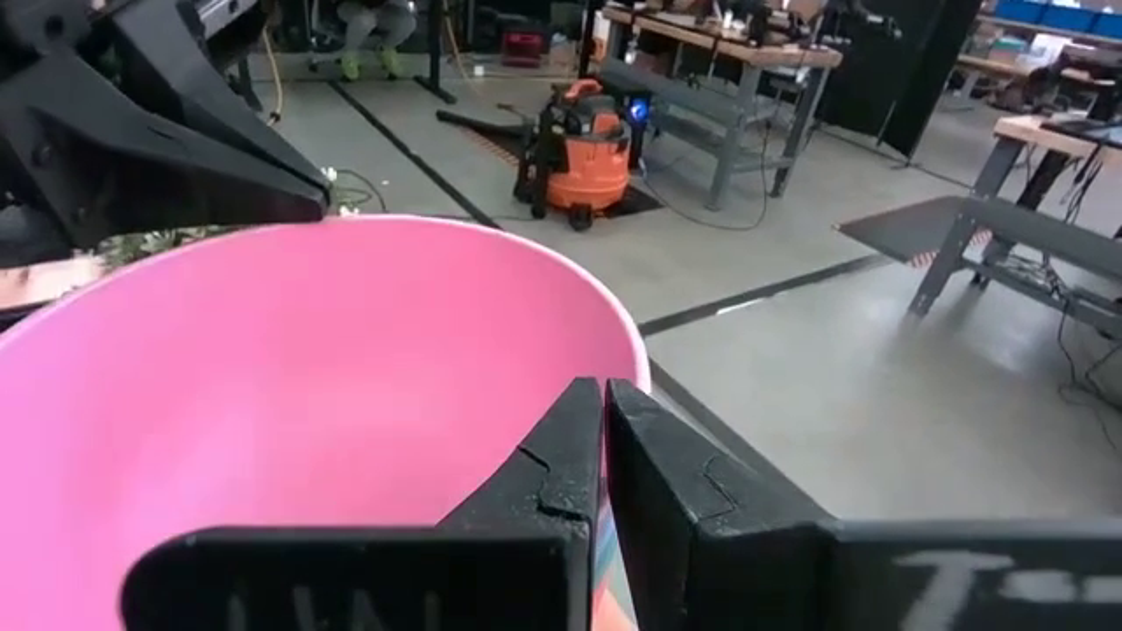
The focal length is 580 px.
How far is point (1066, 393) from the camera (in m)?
2.117
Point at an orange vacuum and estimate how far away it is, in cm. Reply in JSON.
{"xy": [574, 174], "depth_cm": 280.7}
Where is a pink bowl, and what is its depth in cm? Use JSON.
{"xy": [248, 388], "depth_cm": 18.5}
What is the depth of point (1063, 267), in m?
2.427
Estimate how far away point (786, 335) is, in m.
2.267
